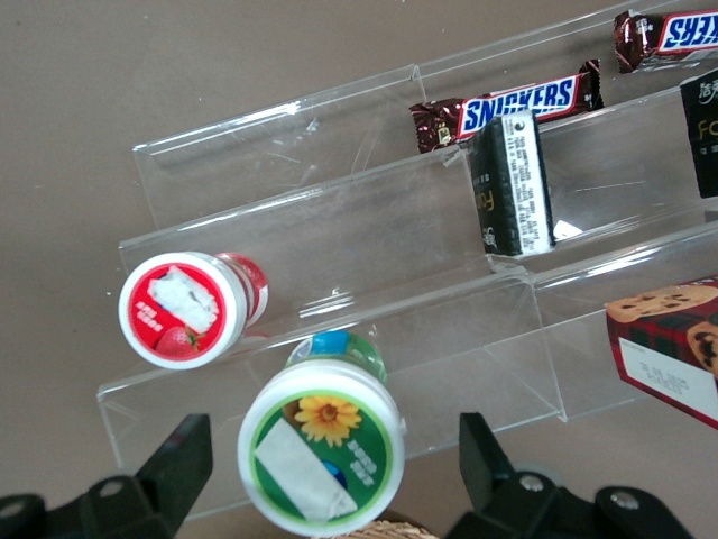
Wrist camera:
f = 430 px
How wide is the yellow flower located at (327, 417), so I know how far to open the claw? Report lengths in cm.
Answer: 1.8cm
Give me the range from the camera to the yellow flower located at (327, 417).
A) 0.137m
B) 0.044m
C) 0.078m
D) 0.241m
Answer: A) 0.137m
